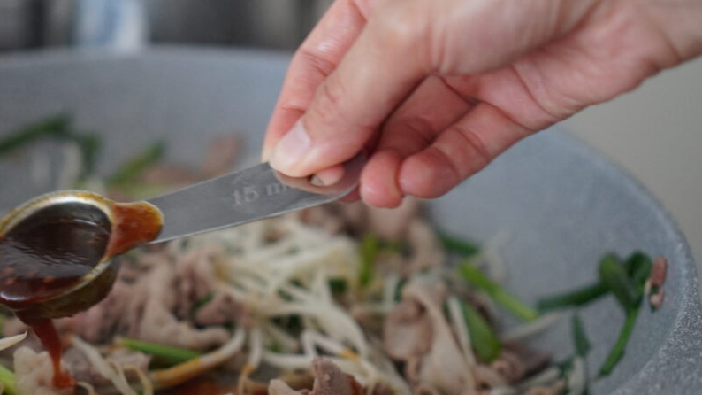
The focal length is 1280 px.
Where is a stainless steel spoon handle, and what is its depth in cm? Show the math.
Pixel: (246, 199)
Edge pixels: (164, 216), (358, 176)
Span in the image = √((358 − 164)² + (216 − 176)²) = 198 px
Physical span ≈ 6.4 cm
Depth = focal length × physical span / span in the image = 1280 × 6.4 / 198 = 41.4 cm
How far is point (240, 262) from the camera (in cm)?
49.8
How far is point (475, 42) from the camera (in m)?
0.36
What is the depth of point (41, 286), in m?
0.40
